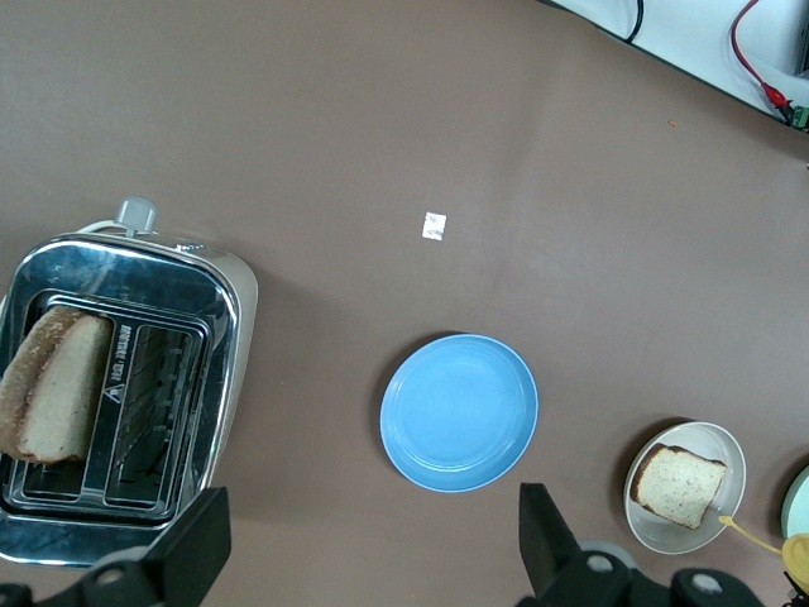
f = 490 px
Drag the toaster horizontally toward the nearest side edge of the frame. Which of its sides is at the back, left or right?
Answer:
Right
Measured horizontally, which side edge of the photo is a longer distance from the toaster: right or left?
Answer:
Right
